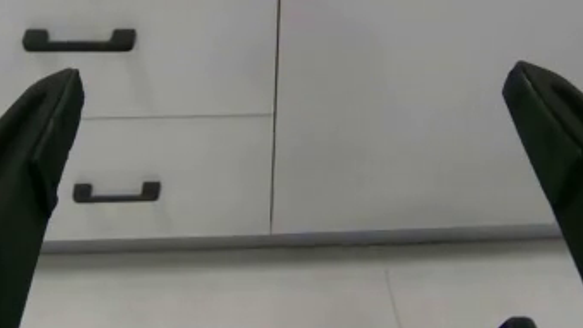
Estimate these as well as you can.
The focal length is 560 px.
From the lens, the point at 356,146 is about 653 mm away.
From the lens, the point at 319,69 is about 569 mm away.
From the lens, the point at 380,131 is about 639 mm away.
